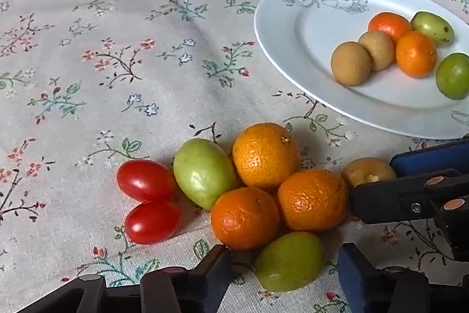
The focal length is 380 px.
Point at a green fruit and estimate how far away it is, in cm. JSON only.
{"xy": [290, 261], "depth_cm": 15.3}
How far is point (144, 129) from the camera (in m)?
0.209
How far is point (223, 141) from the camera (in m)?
0.209
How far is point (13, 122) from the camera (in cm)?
19.7
